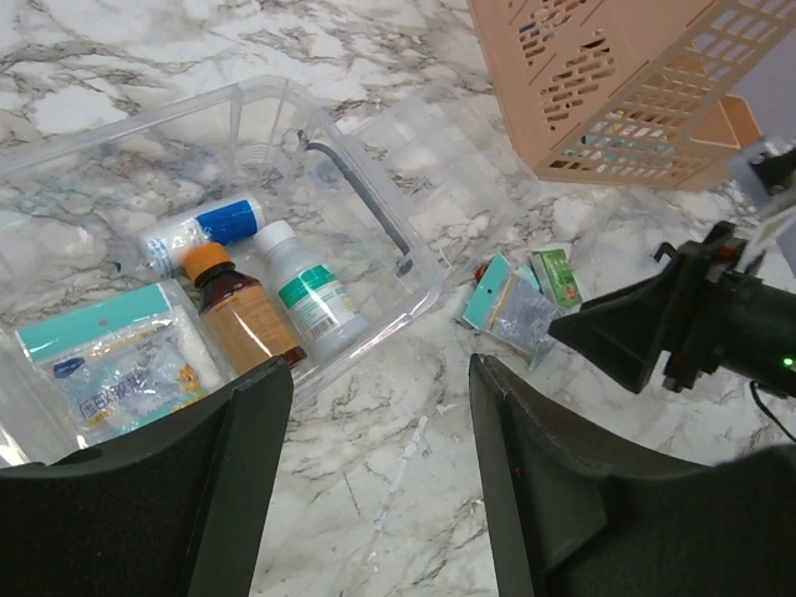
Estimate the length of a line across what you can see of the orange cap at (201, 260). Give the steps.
Physical span ≈ 2.8 cm
Edge pixels: (186, 269), (224, 249)
Span in the image = √((224 − 186)² + (269 − 249)²) = 43 px
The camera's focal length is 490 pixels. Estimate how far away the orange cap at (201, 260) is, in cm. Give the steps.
Depth = focal length × physical span / span in the image = 490 × 2.8 / 43 = 31.9 cm
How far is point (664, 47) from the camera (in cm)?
36.8
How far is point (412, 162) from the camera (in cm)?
46.3
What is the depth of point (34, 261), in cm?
30.7
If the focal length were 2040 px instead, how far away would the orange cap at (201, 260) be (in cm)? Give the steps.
Depth = focal length × physical span / span in the image = 2040 × 2.8 / 43 = 132.8 cm
